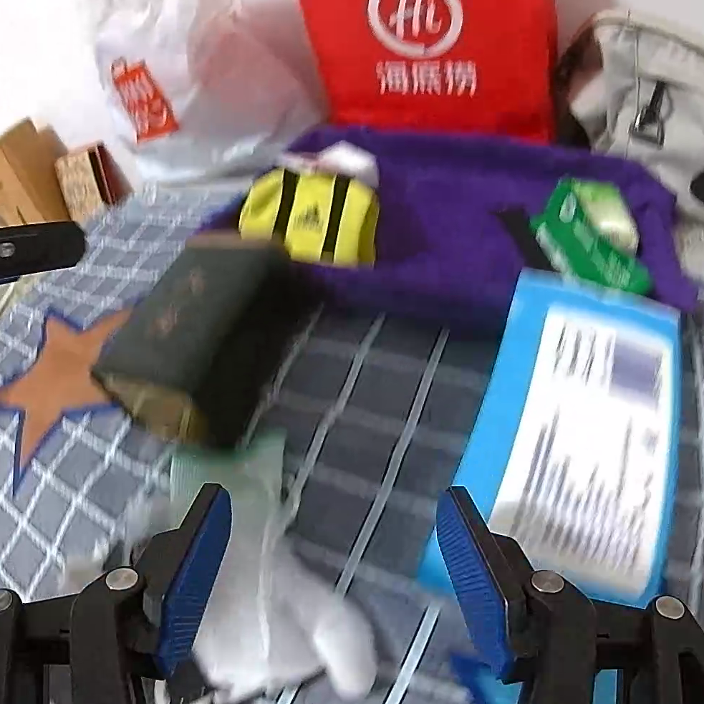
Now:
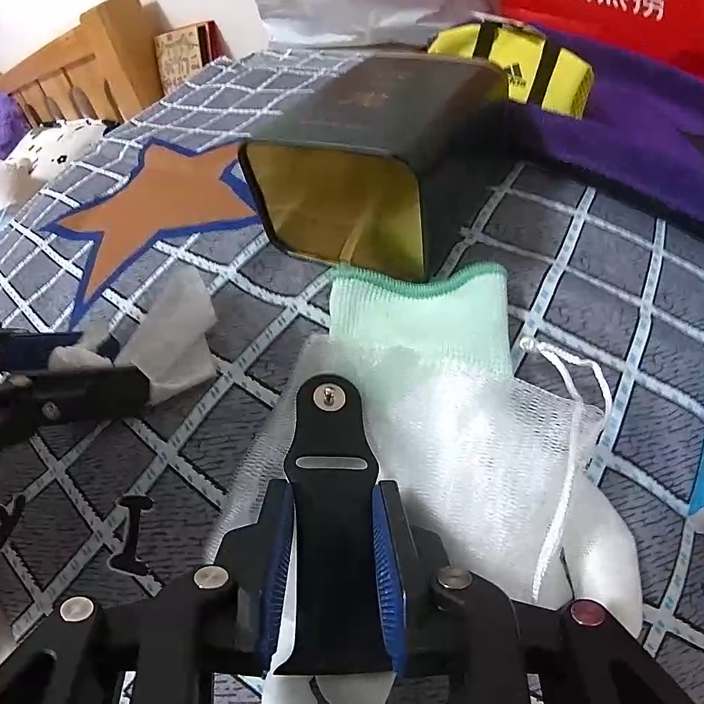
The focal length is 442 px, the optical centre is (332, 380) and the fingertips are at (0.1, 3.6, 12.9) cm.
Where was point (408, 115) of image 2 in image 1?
[187, 338]
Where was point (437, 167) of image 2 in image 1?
[215, 372]
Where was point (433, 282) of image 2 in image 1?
[234, 455]
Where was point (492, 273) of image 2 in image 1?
[269, 440]
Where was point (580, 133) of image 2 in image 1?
[357, 279]
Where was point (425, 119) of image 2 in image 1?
[198, 339]
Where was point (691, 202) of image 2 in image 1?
[464, 312]
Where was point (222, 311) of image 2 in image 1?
[108, 483]
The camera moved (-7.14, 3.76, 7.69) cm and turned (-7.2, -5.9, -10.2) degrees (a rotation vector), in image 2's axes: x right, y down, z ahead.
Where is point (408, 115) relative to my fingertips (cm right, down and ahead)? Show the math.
Same point in image 1: (187, 338)
Lens distortion: too large to triangulate
Estimated depth ≈ 13.9 cm
Right of the camera ≈ 2.8 cm
Down from the camera ≈ -9.7 cm
Offset = (right, down, depth) - fingertips = (2.8, -9.7, 13.9) - (0.1, 3.6, 12.9) = (2.7, -13.3, 1.0) cm
If I closed now, would that point be between the fingertips? no
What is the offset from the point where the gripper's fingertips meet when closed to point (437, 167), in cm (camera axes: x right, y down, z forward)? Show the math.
Same point in image 1: (215, 372)
Lens distortion: too large to triangulate
Estimated depth ≈ 13.7 cm
Right of the camera ≈ 3.6 cm
Down from the camera ≈ -7.4 cm
Offset = (right, down, depth) - fingertips = (3.6, -7.4, 13.7) - (0.1, 3.6, 12.9) = (3.5, -11.0, 0.8) cm
If I closed now, would that point be between the fingertips? no
